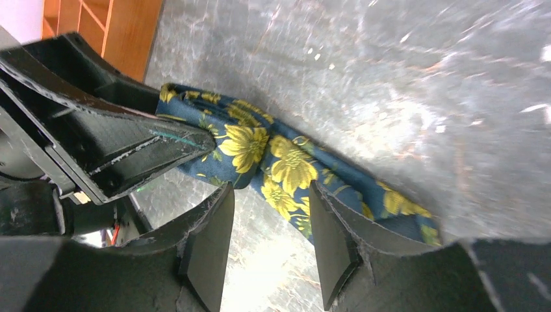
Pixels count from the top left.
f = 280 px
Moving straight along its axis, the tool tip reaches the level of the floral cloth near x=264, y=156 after 51 mm.
